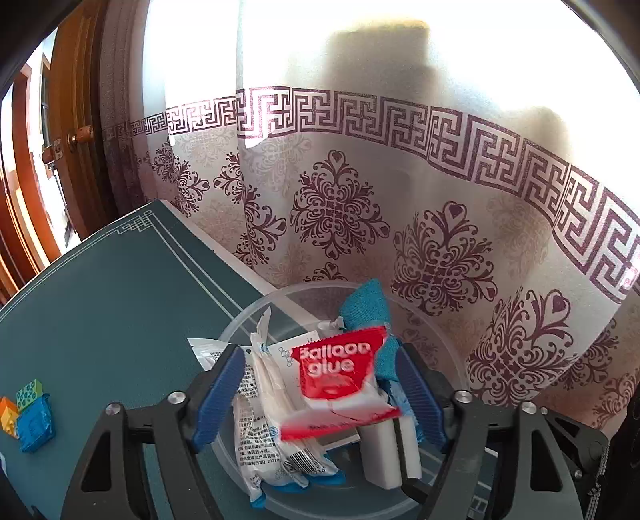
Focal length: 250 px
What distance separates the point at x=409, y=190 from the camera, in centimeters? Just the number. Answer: 21.3
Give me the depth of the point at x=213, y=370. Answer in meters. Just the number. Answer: 0.083
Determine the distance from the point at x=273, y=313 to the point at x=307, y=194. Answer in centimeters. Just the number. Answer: 14.4
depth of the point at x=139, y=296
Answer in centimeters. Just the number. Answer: 25.5
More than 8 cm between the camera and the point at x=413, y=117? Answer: yes
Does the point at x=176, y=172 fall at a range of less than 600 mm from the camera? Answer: yes
